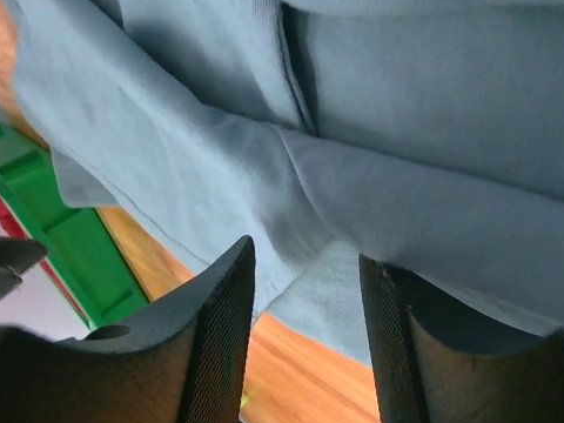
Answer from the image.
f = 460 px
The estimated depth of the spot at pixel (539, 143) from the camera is 8.0 cm.
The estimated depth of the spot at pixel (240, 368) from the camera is 11.2 cm.
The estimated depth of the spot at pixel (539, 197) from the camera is 8.5 cm.
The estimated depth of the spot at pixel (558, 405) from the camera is 3.6 cm.
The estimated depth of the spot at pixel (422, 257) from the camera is 10.5 cm.
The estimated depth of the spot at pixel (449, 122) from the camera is 9.2 cm.
